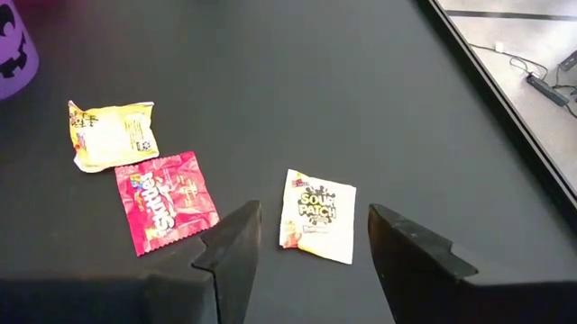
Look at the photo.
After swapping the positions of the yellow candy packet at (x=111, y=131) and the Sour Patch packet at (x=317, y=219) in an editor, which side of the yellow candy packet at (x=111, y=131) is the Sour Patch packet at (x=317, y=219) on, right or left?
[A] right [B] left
[B] left
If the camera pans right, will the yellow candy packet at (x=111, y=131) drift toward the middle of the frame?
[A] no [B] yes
[A] no
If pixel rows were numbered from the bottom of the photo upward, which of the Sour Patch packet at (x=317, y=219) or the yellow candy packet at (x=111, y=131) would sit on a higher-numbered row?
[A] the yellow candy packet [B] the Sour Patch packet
[A] the yellow candy packet
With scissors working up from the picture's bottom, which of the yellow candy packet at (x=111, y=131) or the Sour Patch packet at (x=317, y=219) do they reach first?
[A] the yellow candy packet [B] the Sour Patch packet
[B] the Sour Patch packet
